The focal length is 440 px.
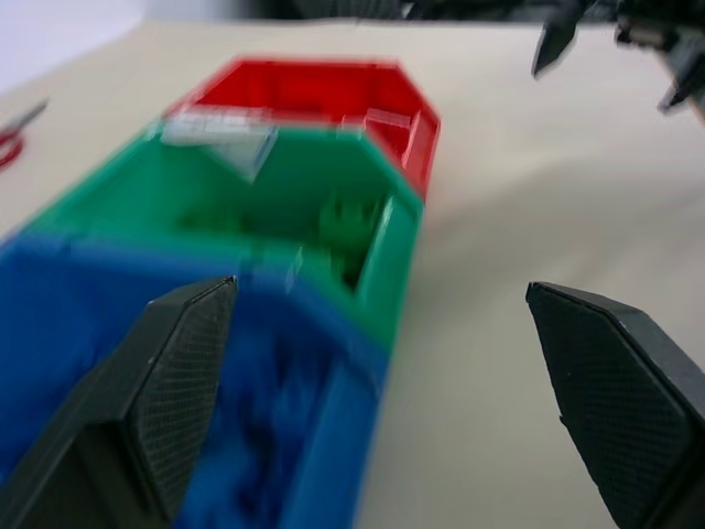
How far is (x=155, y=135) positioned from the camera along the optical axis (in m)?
0.260

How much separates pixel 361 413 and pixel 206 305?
105mm

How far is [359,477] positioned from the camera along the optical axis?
0.158 m

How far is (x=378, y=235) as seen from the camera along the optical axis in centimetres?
22.7

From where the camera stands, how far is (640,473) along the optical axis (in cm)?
6.4

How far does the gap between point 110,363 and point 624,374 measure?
0.078m

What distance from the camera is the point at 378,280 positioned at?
20.9 centimetres

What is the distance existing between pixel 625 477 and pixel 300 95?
368 mm

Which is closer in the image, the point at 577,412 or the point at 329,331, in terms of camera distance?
the point at 577,412

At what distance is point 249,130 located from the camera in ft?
0.858

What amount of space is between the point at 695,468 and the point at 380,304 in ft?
0.494

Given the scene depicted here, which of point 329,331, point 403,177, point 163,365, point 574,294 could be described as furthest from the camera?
point 403,177

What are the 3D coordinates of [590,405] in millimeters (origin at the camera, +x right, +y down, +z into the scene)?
(42, 25, 76)

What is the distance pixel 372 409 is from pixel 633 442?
11.9 cm

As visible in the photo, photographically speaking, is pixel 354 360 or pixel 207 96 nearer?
pixel 354 360

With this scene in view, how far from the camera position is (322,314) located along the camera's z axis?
0.536 feet

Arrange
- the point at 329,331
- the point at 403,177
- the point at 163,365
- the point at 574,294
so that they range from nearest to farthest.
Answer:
the point at 163,365 → the point at 574,294 → the point at 329,331 → the point at 403,177

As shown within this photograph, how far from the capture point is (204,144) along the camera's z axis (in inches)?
10.49

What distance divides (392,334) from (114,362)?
0.147 metres

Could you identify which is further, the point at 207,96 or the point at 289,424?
the point at 207,96

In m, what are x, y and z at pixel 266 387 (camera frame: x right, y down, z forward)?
(-0.037, 0.053, 0.189)

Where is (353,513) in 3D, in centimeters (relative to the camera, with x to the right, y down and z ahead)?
(0.0, 8.7, 15.2)

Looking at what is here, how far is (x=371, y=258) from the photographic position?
0.704 feet
